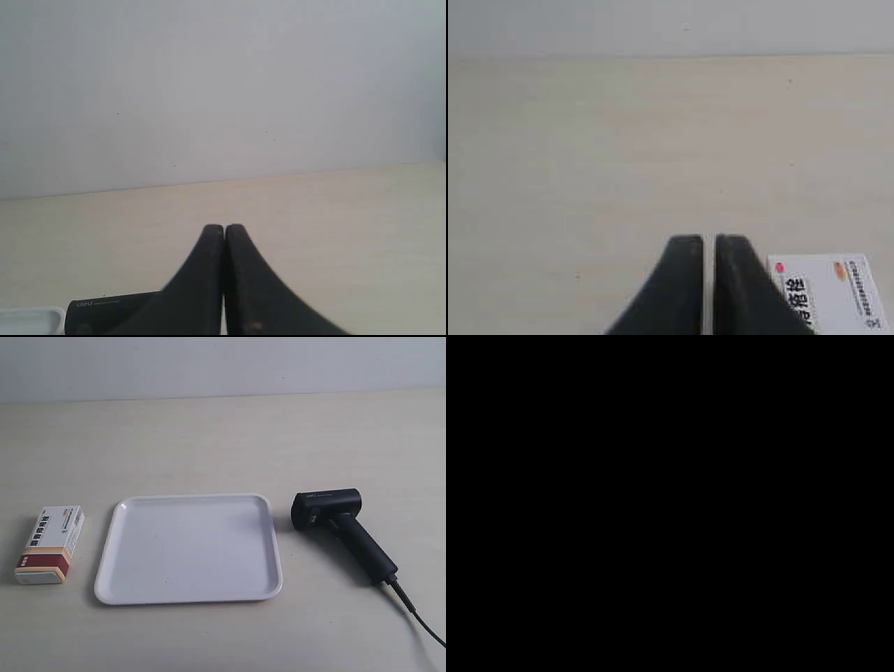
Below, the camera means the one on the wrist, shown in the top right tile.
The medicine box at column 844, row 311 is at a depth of 34.6 centimeters.
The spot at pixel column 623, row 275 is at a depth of 38.7 centimeters.
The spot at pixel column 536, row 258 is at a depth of 40.6 centimeters.
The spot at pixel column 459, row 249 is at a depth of 41.9 centimeters.
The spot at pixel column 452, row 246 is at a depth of 42.2 centimeters.
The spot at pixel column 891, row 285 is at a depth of 36.2 centimeters.
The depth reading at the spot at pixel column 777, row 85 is 58.7 centimeters.
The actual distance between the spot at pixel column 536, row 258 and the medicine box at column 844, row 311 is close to 19.9 centimeters.
